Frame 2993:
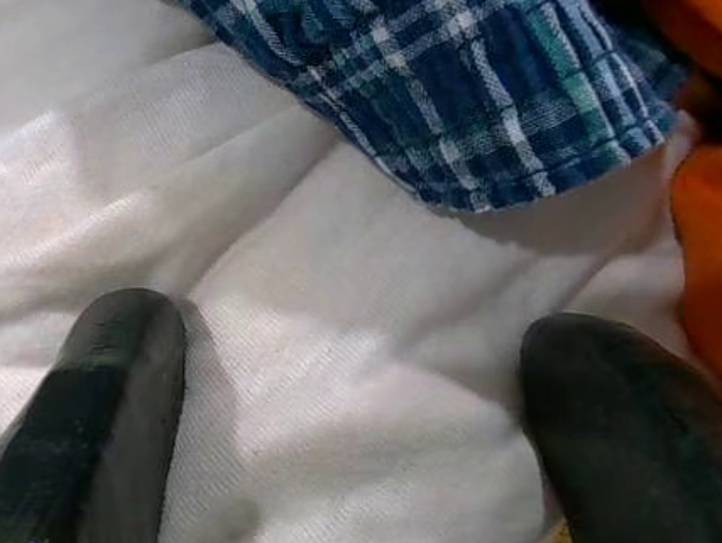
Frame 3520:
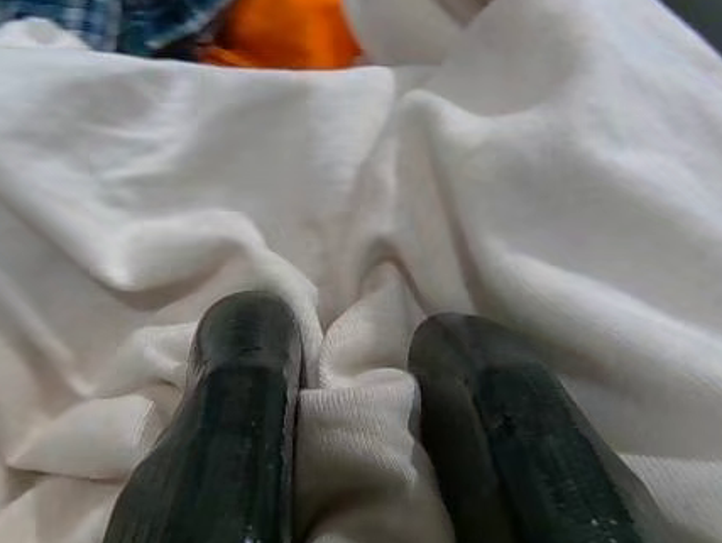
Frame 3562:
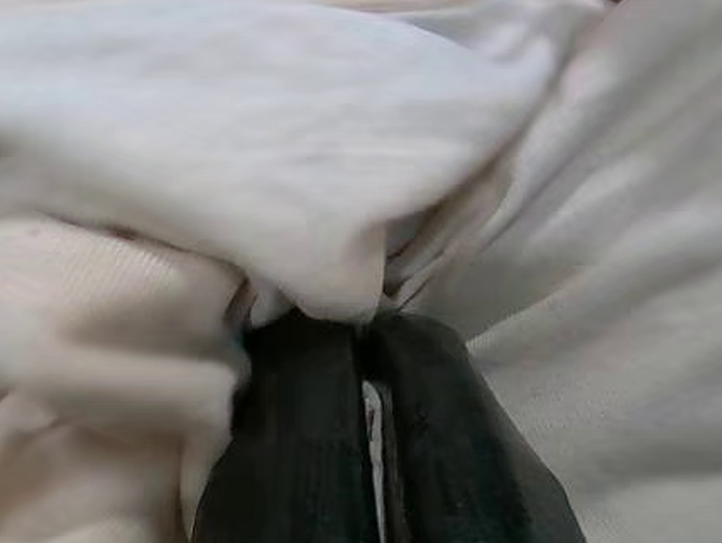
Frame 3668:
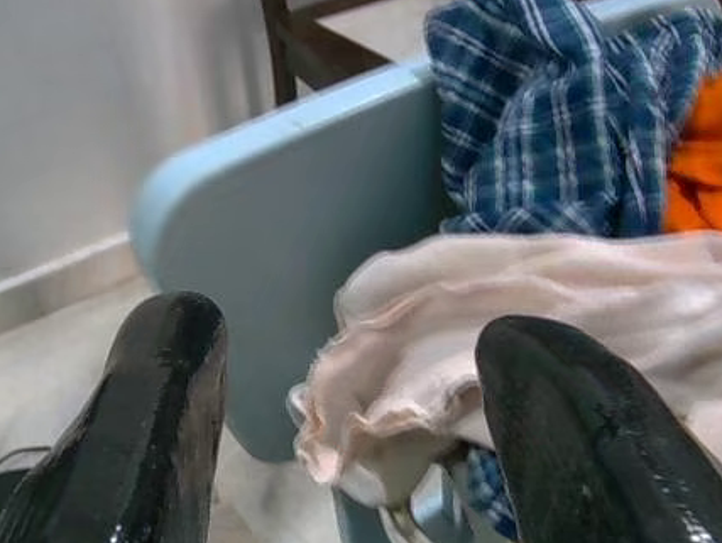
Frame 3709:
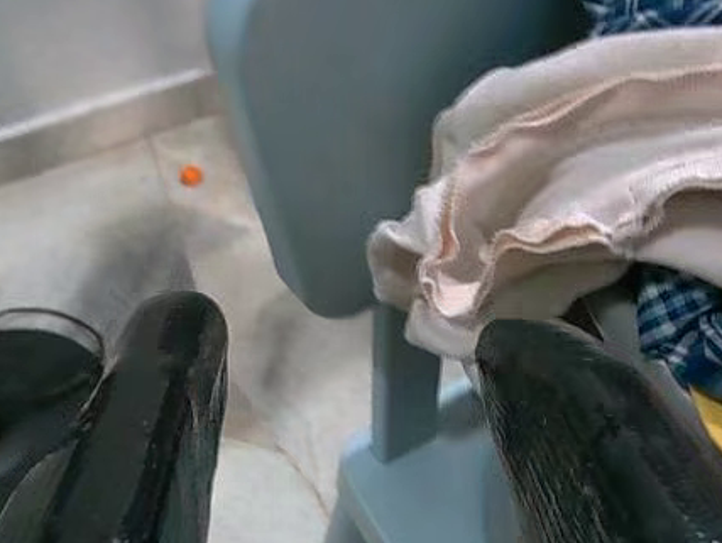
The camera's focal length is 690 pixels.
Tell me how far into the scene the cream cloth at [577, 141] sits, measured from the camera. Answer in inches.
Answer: 8.1
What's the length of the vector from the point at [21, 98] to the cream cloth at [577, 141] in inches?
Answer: 37.6
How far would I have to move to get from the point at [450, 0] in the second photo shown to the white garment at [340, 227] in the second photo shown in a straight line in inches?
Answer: 2.5
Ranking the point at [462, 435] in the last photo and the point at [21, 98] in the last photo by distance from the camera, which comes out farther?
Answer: point at [21, 98] in the last photo
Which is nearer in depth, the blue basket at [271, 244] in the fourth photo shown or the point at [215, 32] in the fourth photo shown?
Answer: blue basket at [271, 244] in the fourth photo shown
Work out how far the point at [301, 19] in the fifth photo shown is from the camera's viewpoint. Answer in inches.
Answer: 9.5
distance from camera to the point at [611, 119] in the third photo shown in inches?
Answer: 4.0
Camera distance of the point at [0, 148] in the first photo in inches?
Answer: 4.5
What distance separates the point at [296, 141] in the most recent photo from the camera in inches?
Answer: 10.6
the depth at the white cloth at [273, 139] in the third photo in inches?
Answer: 3.0
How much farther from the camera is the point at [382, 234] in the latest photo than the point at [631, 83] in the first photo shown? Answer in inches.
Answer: 6.7
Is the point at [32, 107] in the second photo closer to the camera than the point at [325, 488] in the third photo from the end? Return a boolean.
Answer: false
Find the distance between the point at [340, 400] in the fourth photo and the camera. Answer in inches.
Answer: 9.6
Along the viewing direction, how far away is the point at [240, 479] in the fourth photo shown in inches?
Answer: 35.5
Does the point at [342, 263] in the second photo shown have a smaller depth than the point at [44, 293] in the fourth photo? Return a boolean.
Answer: true
